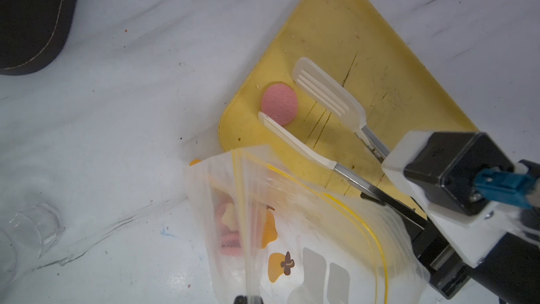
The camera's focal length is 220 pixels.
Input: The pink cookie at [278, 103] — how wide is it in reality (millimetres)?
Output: ~43 mm
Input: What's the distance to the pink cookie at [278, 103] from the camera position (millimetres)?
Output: ~251 mm
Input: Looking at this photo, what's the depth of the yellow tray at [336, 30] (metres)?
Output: ~0.252 m
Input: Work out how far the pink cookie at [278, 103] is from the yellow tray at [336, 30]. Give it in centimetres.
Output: ~10.1 cm
